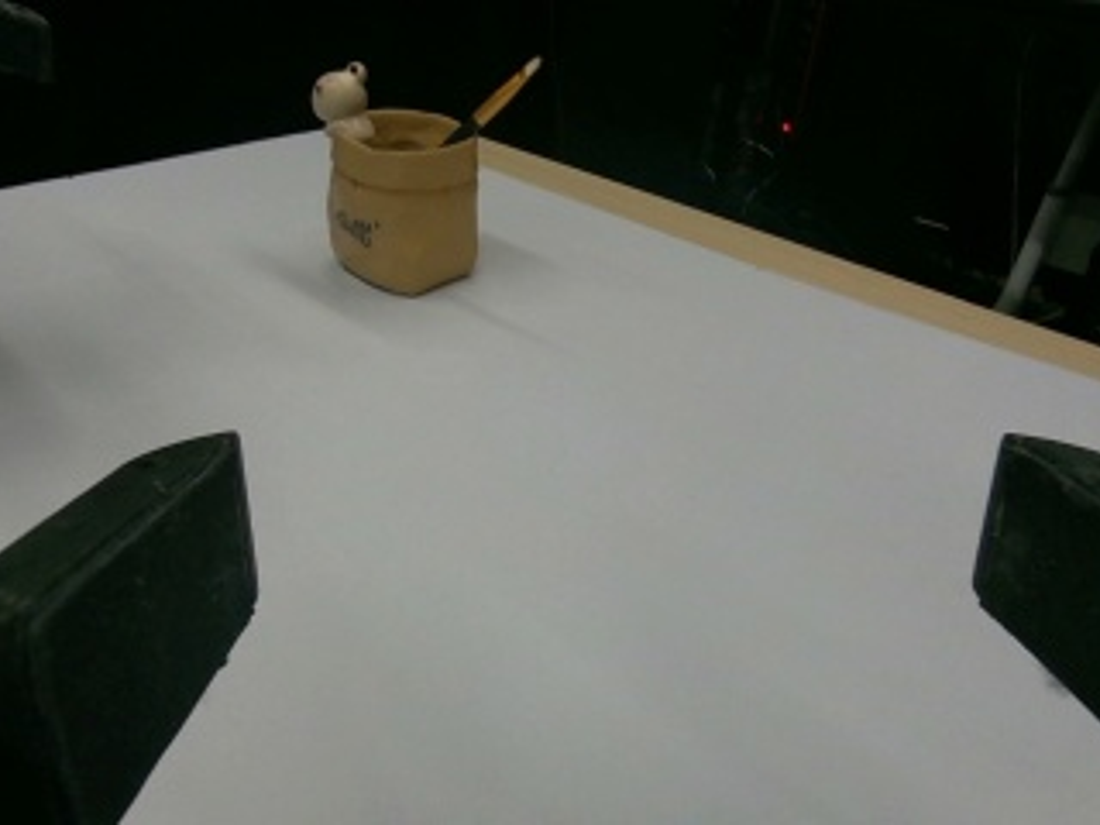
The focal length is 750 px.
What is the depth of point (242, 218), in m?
0.473
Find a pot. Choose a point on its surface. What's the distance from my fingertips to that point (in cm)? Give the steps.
Where the fingertips would meet: pixel (607, 455), depth ≈ 11.2 cm
Pot: pixel (403, 201), depth ≈ 36.6 cm
Forward = object depth - fingertip depth = 36.6 - 11.2 = 25.4 cm
Right of the fingertips ≈ -8.0 cm
Down from the fingertips ≈ -10.9 cm
Distance = sqrt(forward^2 + right^2 + down^2) = sqrt(25.4^2 + (-8.0)^2 + (-10.9)^2) = 28.8 cm
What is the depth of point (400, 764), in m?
0.189
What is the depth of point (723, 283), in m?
0.425
